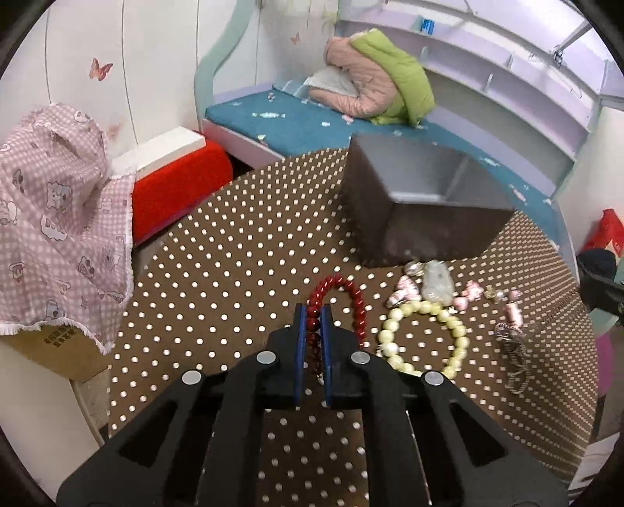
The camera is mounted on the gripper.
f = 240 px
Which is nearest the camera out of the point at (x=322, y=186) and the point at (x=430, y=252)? the point at (x=430, y=252)
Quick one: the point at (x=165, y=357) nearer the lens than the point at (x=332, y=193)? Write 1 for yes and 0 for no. 1
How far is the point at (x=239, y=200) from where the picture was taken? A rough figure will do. 217 mm
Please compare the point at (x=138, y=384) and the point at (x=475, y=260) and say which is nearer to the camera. the point at (x=138, y=384)
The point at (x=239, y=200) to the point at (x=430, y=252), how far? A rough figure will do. 177 mm
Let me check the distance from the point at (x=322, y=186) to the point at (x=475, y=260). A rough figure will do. 177 mm
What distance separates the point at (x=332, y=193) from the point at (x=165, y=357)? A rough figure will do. 206 mm
